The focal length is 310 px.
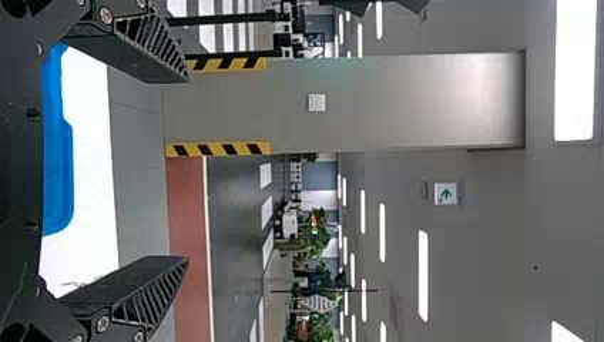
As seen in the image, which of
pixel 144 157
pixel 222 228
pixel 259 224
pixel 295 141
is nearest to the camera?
pixel 144 157

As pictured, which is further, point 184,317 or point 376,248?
point 376,248

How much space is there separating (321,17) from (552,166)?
6.62 meters

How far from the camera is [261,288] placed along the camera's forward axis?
5219mm

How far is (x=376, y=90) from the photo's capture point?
7.194 feet

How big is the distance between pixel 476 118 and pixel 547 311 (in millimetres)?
1362

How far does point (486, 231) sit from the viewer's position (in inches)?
104.46

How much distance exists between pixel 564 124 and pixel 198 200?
285.4cm

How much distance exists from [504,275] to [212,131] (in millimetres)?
2529

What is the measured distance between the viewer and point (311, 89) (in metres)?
2.21

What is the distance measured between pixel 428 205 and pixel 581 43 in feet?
7.91

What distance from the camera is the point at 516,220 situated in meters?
2.28

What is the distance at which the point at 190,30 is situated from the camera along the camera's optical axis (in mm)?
2822

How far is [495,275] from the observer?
2.56 metres

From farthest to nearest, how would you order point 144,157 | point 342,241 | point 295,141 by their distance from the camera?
point 342,241
point 295,141
point 144,157

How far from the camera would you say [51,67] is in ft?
1.06

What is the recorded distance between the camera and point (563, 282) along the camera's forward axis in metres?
1.88

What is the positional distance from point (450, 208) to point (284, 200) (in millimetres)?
4333

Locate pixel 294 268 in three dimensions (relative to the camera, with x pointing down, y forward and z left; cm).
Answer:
(238.2, 739.2, 20.6)

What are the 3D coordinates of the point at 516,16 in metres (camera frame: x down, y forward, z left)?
(-1.120, 2.230, -1.560)

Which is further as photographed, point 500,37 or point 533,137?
point 500,37

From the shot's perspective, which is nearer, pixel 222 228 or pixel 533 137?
pixel 533 137

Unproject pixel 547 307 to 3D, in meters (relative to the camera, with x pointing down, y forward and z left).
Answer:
(0.910, 2.016, -1.616)
